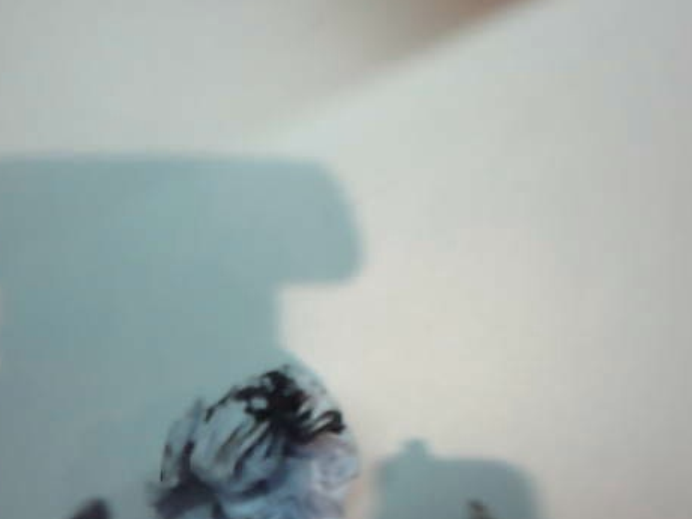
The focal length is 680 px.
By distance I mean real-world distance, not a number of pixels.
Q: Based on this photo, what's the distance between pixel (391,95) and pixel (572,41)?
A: Estimated: 4.1cm.
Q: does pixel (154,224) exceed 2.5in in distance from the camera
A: yes
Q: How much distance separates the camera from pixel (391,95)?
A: 14.4cm.
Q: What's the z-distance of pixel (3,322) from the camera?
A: Close to 13.8cm.
